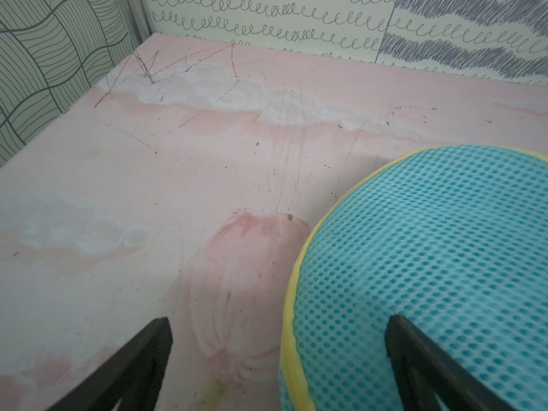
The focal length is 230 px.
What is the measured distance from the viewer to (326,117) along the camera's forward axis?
0.860 ft

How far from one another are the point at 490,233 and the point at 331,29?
360 millimetres

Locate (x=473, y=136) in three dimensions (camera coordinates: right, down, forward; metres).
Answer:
(0.225, -0.073, 0.254)

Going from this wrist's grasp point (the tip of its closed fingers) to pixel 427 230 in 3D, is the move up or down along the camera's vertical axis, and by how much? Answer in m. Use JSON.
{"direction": "up", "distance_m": 0.036}

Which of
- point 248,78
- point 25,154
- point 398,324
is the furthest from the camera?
point 248,78

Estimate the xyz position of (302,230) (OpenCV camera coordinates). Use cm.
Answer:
(2.2, 1.8, 18.2)

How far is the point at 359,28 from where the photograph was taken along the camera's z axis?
0.342 metres

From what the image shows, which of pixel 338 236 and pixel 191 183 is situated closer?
pixel 338 236

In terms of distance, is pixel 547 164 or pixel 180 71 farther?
pixel 180 71

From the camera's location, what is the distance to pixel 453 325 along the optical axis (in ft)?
0.294

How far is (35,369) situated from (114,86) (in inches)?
10.73

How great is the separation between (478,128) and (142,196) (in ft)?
1.187

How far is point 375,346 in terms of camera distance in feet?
0.307

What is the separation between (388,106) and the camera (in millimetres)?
280

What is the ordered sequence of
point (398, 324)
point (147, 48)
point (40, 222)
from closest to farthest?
point (398, 324)
point (40, 222)
point (147, 48)

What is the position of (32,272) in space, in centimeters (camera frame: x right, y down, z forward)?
(-16.0, 4.2, 15.7)

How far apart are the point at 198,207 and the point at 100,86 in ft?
0.718

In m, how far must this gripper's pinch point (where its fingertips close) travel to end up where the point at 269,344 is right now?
0.052

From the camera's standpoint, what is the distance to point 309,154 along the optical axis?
0.228 m

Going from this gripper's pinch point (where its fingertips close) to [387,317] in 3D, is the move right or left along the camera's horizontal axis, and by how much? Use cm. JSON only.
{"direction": "right", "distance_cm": 4.6}

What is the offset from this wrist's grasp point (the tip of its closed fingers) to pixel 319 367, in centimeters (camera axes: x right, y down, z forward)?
(1.7, 1.3, -0.1)

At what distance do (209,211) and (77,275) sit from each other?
0.307 feet

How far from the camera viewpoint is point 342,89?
297 millimetres

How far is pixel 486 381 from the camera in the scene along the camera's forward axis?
78mm

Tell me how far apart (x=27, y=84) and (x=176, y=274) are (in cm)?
28.6

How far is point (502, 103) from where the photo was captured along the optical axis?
293 mm

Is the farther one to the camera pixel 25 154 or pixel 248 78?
pixel 248 78
